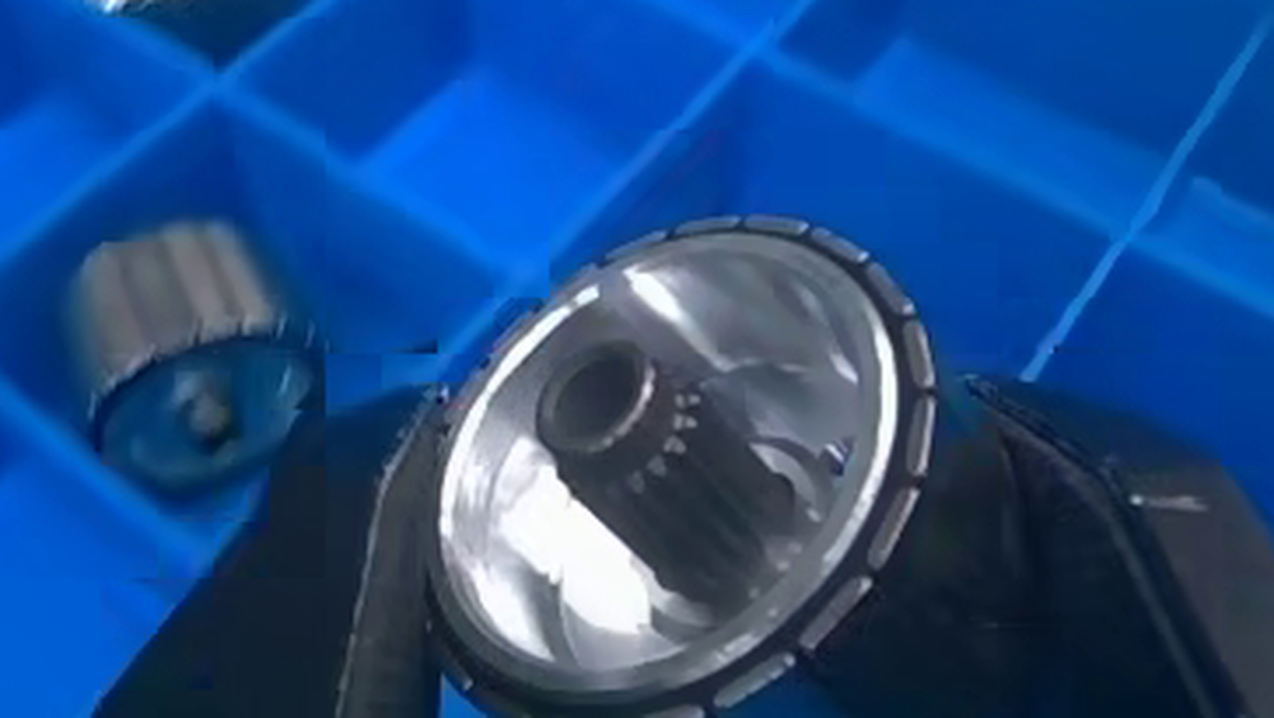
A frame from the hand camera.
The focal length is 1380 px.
- How wide is the ridged silver roller seen at (194,351) from the gripper's point of view? Give it in inches. No need to be exact.
- About 1 inch.
- Guess how far the ridged silver roller seen at (194,351) is from the lens. Give it in inches. No need to be exact.
- About 7 inches.
